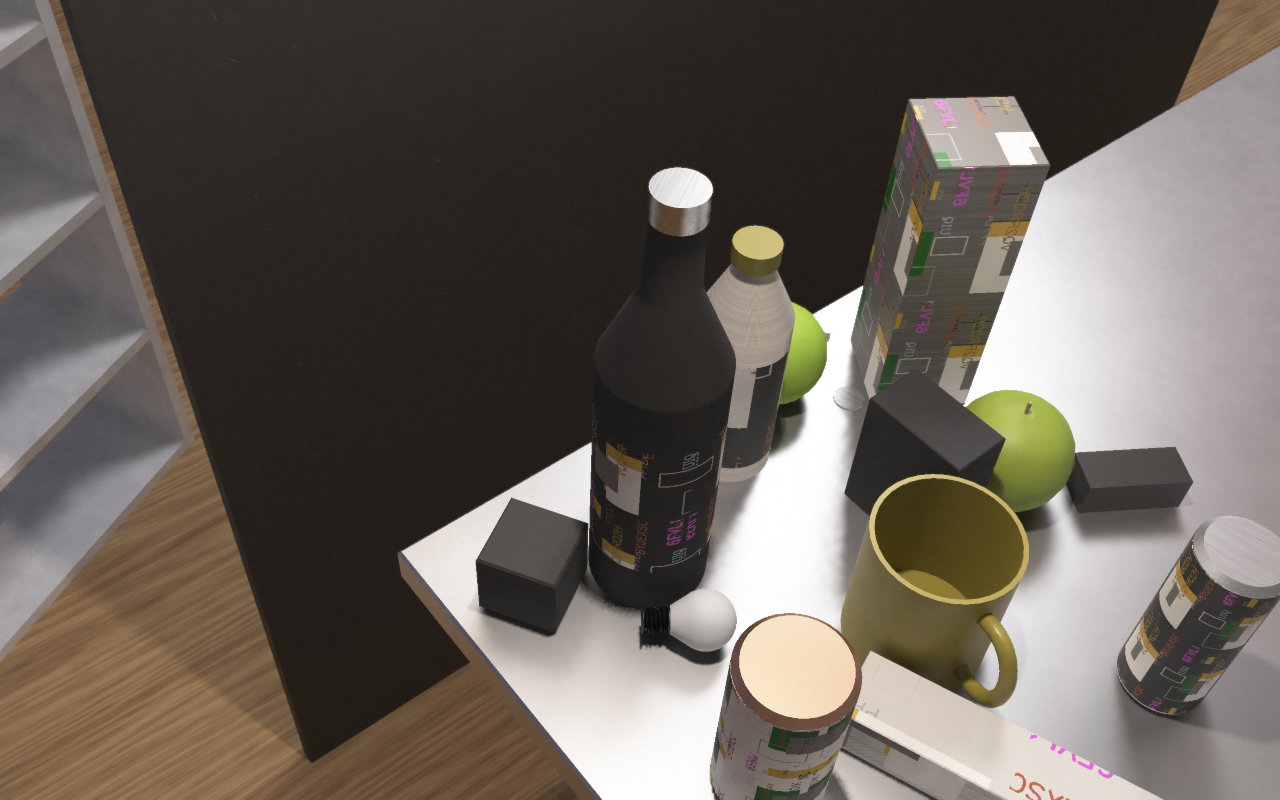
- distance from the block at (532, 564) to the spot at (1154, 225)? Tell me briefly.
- Around 25.2 inches.
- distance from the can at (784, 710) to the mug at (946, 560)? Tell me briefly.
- Around 8.9 inches.
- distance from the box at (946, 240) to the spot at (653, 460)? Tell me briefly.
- Around 10.0 inches.
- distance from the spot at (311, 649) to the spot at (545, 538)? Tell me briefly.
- Around 30.3 inches.
